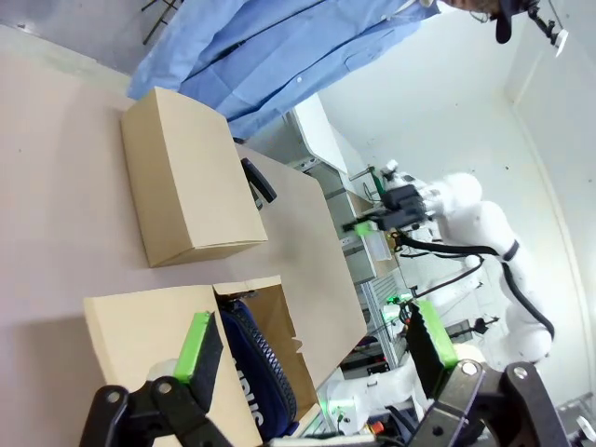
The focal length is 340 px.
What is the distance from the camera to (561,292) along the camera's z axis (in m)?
2.61

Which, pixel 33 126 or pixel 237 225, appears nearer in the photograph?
pixel 33 126

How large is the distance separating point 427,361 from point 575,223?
3.66m

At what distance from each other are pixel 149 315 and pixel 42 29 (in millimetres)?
1582

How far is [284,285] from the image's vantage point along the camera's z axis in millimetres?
754

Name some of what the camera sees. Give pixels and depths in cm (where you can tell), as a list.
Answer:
- stapler (257,182)
- pouch (263,367): 39.8 cm

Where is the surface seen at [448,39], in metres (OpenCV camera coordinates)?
(1.230, -1.545, 2.274)

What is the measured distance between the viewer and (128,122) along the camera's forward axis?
44.6 cm

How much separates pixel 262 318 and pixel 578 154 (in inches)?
128.87

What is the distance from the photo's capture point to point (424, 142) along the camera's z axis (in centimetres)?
337.7

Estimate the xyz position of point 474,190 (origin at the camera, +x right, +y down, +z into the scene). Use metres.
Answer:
(0.417, -0.090, 0.722)

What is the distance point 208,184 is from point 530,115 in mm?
3672

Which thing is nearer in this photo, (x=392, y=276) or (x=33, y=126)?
(x=33, y=126)

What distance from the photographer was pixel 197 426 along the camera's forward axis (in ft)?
0.24

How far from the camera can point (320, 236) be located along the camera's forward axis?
3.505 ft

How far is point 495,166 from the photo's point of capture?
3.05 metres

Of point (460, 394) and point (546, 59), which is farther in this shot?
point (546, 59)

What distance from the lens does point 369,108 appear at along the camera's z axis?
296.7cm
